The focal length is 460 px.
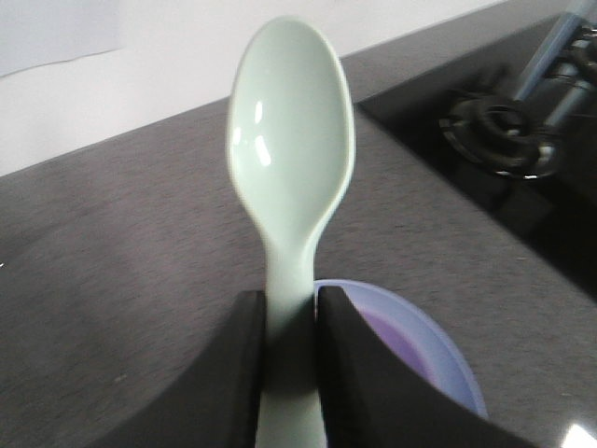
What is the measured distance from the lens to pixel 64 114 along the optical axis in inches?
19.17

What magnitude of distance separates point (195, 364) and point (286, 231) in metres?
0.043

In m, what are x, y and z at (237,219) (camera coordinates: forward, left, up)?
(0.502, 0.054, -0.017)

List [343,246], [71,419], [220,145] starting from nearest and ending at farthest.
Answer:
[71,419]
[343,246]
[220,145]

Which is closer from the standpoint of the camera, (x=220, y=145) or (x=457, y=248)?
(x=457, y=248)

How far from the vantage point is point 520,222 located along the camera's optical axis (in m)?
0.565

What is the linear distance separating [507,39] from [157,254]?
0.768m

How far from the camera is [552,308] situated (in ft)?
1.624

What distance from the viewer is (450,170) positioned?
0.607 m

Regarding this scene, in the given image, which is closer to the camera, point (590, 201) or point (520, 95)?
point (590, 201)

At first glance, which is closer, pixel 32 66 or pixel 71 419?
pixel 71 419

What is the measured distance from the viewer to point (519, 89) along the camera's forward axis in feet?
2.484

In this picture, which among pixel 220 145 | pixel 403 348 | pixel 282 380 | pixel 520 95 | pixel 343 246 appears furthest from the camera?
pixel 520 95

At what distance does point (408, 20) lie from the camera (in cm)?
84.6

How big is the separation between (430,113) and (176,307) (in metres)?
0.457

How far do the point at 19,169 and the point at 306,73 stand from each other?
1.510 ft

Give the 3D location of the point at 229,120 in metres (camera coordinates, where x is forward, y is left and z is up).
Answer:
(0.134, 0.017, 0.024)

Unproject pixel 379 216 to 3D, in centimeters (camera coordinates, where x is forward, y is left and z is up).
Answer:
(54.2, -10.9, -1.4)

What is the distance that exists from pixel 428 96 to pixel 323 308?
668 millimetres

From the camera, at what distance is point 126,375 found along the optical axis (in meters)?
0.379

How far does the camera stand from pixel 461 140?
63.9 cm

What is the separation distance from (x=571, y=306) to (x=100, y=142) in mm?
558

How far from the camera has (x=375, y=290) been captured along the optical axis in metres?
0.440
